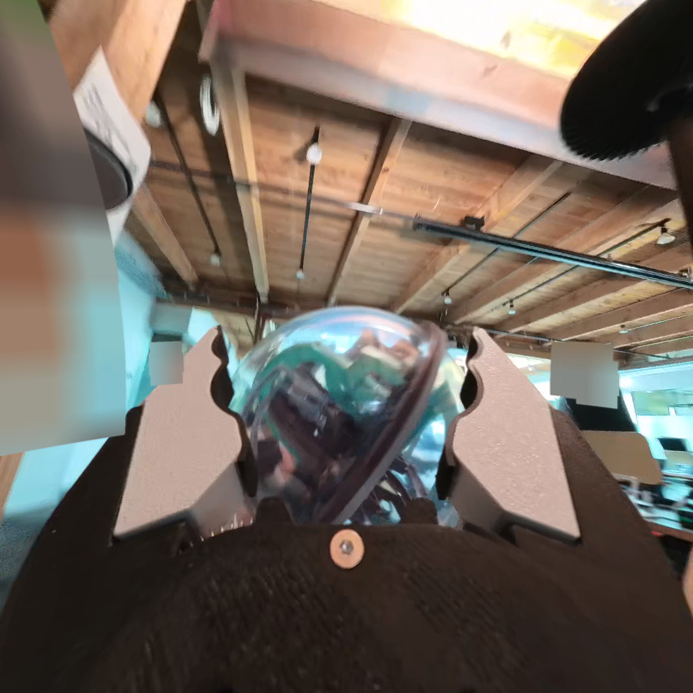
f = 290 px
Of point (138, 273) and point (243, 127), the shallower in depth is point (243, 127).
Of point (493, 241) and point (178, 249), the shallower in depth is point (493, 241).
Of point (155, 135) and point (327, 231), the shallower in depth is point (155, 135).
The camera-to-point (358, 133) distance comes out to 247 cm.
